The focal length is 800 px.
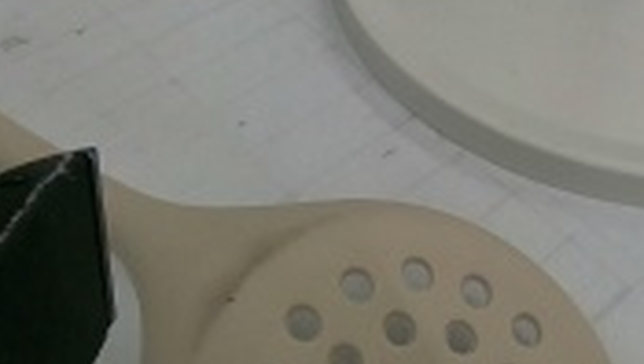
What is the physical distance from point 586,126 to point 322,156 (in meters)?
0.07

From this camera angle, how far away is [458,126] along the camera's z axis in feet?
0.75

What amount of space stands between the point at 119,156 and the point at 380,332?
0.11 meters

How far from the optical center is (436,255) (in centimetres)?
15.5

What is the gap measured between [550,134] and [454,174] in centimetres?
2.8

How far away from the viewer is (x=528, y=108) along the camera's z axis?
0.23 metres

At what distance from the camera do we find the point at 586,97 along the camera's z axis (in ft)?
0.75

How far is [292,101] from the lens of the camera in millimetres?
241

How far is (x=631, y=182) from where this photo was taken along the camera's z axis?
21.1 centimetres

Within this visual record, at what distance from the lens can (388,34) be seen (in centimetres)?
24.5

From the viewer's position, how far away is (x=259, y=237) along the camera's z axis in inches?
6.06

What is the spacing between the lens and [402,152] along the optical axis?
0.750 ft

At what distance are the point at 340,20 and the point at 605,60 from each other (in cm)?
8.5

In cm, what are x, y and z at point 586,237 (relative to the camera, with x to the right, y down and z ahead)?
(7.0, 1.5, 21.0)

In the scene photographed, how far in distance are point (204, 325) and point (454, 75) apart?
0.12 metres

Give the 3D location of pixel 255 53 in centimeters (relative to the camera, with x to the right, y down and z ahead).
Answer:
(-2.1, -4.1, 25.5)

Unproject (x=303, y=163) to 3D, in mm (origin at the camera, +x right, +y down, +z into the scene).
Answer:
(-5, -5, 226)
